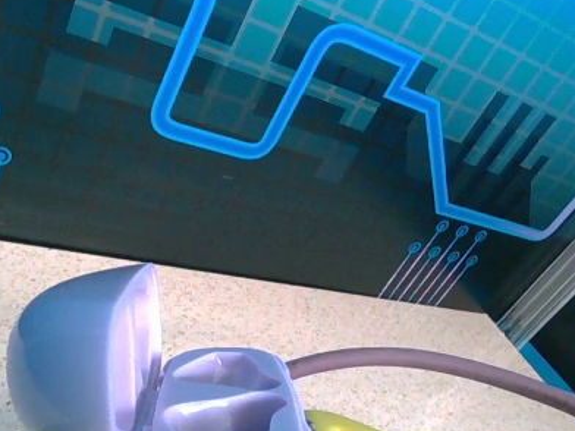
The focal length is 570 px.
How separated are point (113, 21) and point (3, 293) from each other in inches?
9.54

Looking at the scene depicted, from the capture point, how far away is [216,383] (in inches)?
3.33

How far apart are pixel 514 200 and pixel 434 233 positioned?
11.2 cm

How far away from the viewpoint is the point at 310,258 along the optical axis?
2.247ft

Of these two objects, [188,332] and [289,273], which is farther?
[289,273]

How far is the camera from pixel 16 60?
1.403ft

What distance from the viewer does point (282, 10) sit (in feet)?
1.617

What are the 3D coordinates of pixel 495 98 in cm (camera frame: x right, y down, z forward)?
(22.1, -12.5, 64.5)

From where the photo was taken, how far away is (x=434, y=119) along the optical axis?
0.630 metres

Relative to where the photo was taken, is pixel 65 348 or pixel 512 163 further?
pixel 512 163

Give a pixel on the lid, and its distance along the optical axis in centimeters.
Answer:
[84, 368], 5.7 centimeters

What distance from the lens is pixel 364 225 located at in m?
0.687

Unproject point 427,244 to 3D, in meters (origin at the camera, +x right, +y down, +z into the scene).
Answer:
(0.177, 0.037, 0.751)

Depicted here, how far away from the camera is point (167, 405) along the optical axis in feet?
0.231

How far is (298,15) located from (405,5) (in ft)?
0.343

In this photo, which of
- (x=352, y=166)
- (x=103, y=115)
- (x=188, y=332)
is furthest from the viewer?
(x=352, y=166)

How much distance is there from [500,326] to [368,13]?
0.587m

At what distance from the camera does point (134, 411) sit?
67mm
